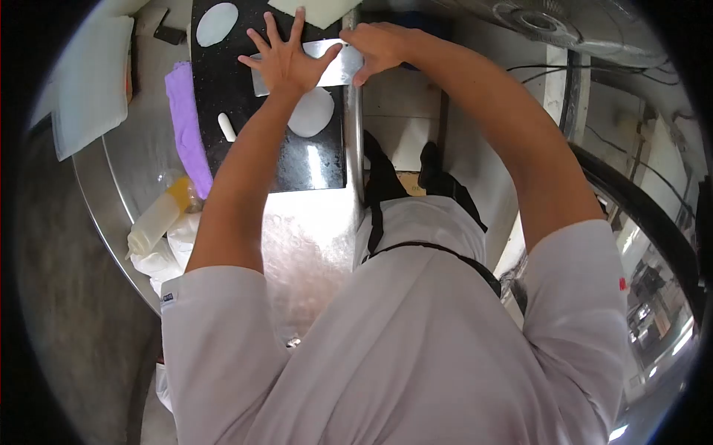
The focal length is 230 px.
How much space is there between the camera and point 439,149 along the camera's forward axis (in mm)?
1202

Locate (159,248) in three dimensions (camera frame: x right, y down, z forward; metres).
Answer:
(-0.656, 0.051, 0.503)

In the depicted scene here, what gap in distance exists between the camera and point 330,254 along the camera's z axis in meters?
0.62

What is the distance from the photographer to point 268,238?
1.869 ft

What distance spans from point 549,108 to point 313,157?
0.59 metres

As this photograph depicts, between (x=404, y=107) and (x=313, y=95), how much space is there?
97.3cm

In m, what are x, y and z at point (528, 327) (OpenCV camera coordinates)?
(0.135, 0.079, 0.141)

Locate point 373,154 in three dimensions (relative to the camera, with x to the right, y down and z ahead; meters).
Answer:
(0.046, -0.431, 1.203)

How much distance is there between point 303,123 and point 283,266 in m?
0.41

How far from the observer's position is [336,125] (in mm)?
390

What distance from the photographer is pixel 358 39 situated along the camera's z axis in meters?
0.26

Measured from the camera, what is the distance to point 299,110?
360 mm

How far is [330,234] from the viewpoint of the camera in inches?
41.70

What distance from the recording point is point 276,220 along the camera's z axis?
1.781ft

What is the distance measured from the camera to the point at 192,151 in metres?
0.38

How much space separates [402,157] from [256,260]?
3.984 ft
